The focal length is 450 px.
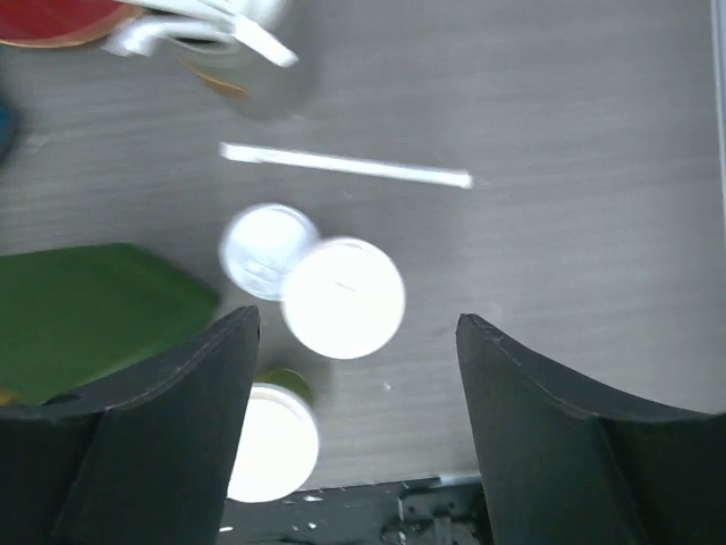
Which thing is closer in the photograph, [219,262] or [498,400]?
[498,400]

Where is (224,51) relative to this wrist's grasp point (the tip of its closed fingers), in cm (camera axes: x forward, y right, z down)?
(13.6, -8.8, -16.0)

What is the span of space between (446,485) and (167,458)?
42.4 centimetres

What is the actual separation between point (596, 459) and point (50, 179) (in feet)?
1.700

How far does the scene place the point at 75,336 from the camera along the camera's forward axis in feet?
0.798

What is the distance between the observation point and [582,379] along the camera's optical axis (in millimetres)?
90

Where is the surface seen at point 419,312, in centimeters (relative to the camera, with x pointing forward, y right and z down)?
(44.1, 5.4, 4.0)

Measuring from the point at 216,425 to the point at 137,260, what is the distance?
33.6 cm

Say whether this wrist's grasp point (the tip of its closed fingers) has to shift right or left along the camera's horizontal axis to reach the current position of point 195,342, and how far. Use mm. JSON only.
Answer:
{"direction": "left", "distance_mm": 40}

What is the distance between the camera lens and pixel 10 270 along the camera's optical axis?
264 mm

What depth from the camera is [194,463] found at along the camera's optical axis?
0.316 ft

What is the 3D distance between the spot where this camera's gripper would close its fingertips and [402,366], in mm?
306

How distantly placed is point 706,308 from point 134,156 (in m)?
0.591

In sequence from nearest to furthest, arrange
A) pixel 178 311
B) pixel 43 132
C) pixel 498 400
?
pixel 498 400 → pixel 178 311 → pixel 43 132

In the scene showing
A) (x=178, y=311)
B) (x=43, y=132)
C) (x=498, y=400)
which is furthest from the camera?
(x=43, y=132)

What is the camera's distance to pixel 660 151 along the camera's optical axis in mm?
438

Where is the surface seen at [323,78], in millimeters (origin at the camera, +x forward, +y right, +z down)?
(431, -40, -188)

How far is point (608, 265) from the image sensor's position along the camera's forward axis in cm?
44.1

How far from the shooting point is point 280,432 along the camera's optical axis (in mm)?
326

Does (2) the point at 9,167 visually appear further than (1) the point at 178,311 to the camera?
Yes

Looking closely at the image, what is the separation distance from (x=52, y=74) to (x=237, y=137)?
0.191 metres

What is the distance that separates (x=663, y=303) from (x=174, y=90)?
20.88 inches

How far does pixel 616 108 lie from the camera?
1.429 feet

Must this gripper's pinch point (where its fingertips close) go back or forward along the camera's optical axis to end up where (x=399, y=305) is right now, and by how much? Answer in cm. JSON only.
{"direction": "forward", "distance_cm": 18.0}

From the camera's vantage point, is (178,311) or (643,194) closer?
(178,311)

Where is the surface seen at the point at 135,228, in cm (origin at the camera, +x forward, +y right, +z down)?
(43.6, -22.6, -4.3)

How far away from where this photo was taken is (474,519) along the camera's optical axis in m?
0.436
